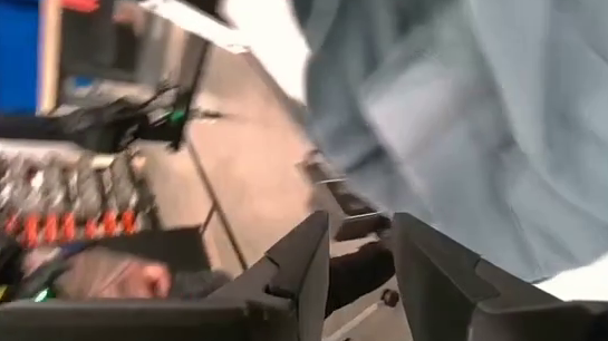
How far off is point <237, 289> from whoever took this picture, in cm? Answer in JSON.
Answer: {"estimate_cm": 6.2}
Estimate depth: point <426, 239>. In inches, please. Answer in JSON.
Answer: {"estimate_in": 3.3}
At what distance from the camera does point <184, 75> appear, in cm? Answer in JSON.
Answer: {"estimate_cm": 66.1}
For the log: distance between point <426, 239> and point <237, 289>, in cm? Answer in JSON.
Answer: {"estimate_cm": 4.6}
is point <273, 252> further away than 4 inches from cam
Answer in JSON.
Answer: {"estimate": false}
